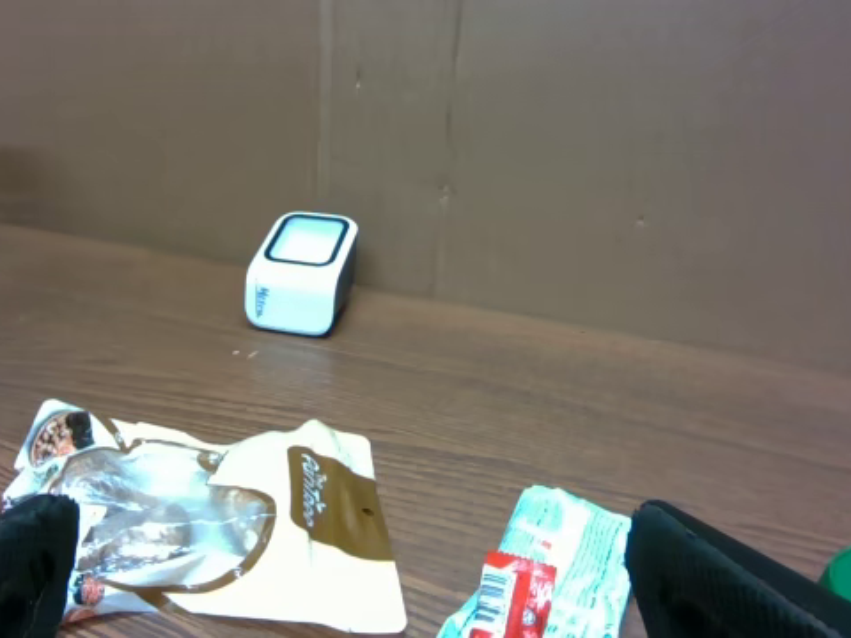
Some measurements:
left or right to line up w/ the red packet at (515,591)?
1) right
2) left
1)
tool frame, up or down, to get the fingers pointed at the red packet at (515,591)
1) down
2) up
1)
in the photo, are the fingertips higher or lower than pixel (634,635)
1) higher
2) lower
1)
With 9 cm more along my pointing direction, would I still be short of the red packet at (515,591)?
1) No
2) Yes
2)
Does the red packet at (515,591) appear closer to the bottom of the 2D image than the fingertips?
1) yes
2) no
1)
